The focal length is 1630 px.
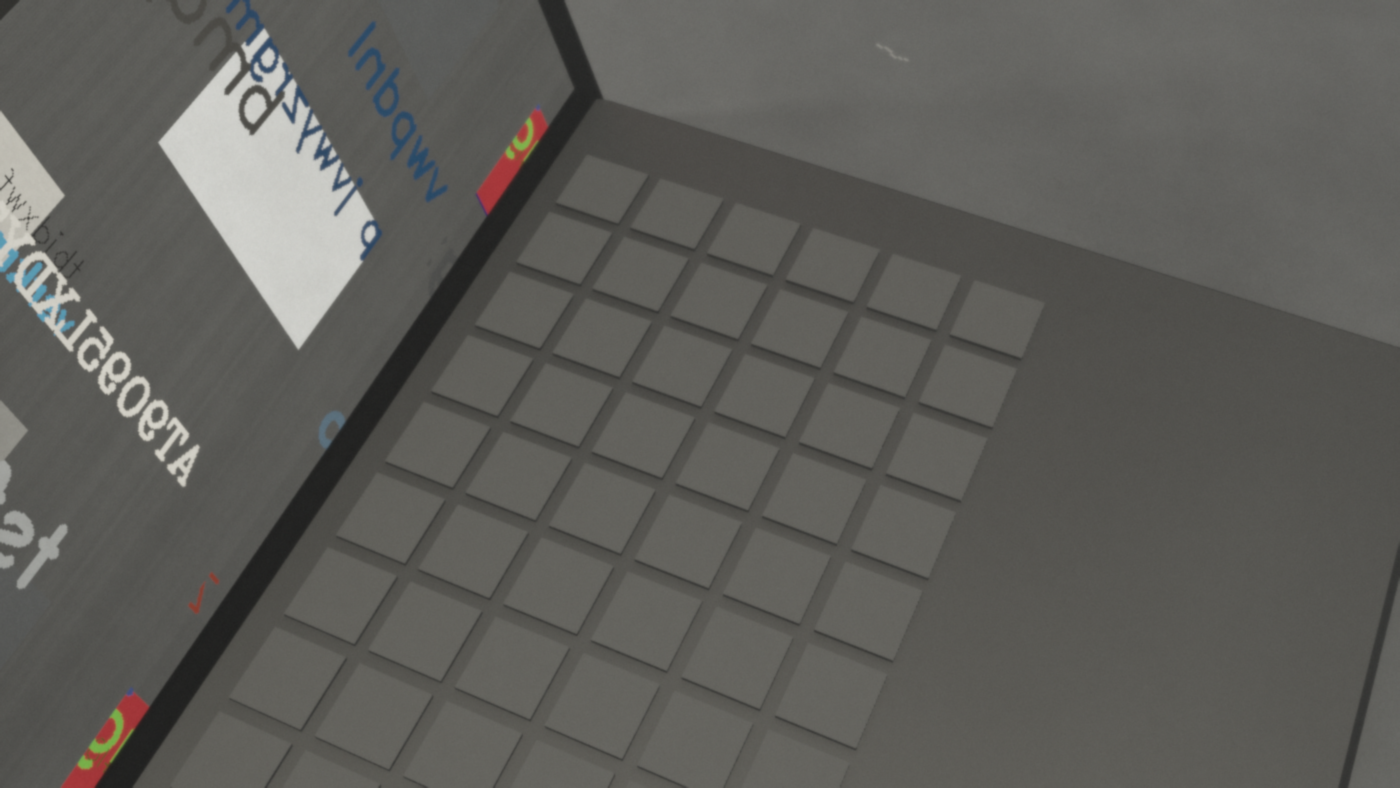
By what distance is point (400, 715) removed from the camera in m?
0.30

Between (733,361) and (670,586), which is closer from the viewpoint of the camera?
(670,586)

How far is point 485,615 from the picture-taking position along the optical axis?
0.32m

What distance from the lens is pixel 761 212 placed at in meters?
0.37

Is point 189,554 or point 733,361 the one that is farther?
point 733,361

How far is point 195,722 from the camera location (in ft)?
1.00

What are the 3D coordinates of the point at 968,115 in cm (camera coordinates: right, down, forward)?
(6.6, -6.9, 40.2)

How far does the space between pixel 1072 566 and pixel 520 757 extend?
0.366ft

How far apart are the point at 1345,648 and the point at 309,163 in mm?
215

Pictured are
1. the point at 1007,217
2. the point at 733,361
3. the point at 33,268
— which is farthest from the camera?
the point at 1007,217

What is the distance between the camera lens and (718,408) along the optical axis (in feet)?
1.11

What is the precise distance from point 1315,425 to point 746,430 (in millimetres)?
116

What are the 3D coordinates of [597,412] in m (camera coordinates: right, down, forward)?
(-0.021, 0.004, 0.339)

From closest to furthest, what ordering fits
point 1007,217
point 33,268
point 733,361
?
point 33,268, point 733,361, point 1007,217

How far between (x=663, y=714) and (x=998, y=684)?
2.46 inches

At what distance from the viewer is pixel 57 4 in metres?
0.25

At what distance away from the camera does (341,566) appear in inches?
12.62

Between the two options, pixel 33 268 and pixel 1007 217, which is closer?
pixel 33 268

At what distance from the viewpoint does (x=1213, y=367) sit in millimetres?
342

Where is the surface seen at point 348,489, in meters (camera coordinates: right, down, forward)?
(-0.072, 0.019, 0.332)

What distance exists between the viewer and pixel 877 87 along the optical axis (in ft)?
1.34

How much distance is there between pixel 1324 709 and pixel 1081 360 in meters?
0.09

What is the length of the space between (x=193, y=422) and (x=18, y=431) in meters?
0.04
